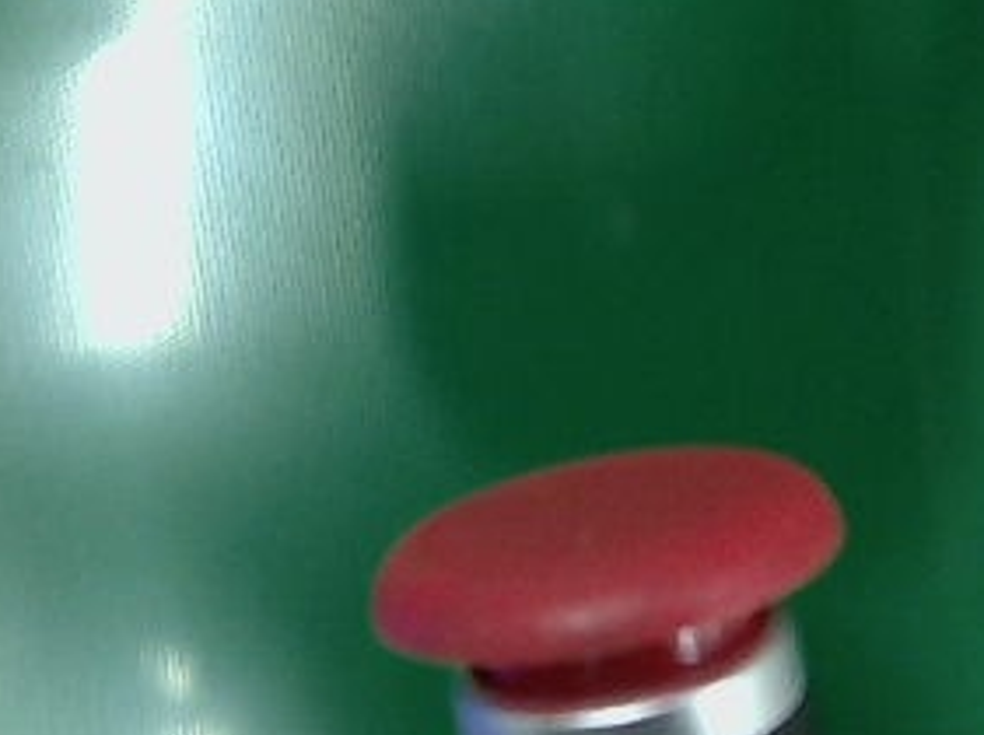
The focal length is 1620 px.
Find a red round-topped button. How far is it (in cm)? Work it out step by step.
Location: (590, 565)
Opposite edges: (377, 609), (842, 524)
Apparent span = √((842 - 377)² + (609 - 524)²) = 473 px
True span ≈ 4.5 cm
Distance from the camera = focal length × true span / apparent span = 1620 × 4.5 / 473 = 15.4 cm
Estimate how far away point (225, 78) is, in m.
0.209
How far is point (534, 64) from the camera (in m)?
0.211
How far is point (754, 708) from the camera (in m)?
0.139
